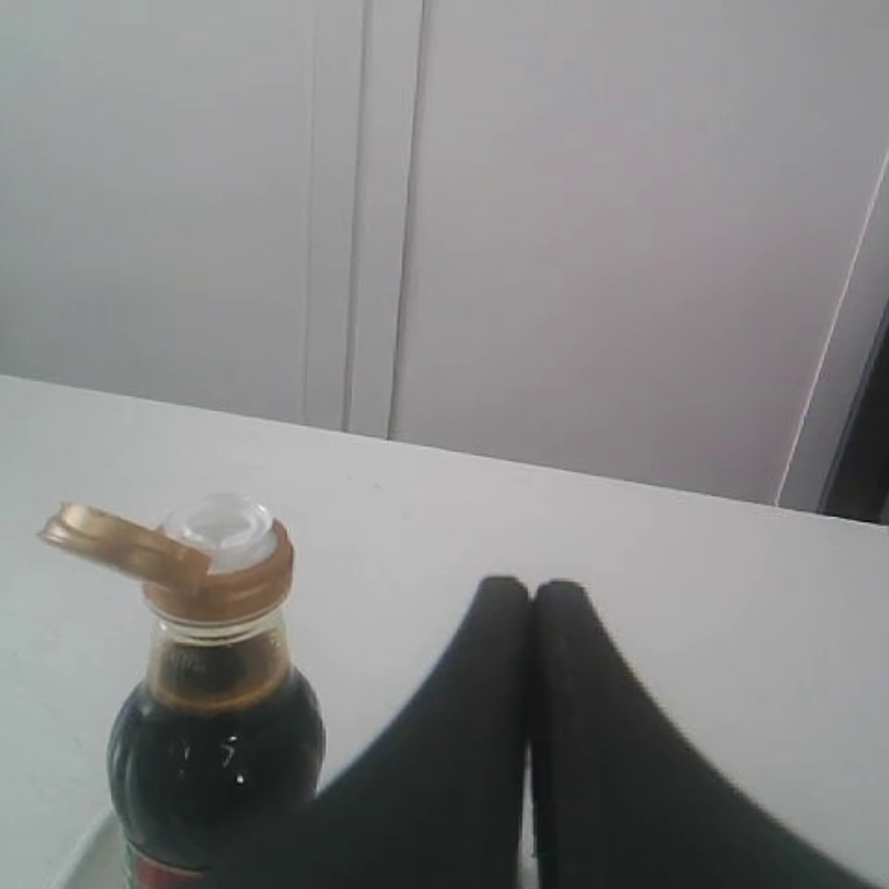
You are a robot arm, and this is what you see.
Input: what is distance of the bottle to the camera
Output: It's roughly 267 mm from the lens.
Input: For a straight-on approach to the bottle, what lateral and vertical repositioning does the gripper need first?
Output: 88 mm to the left and 111 mm down, roughly.
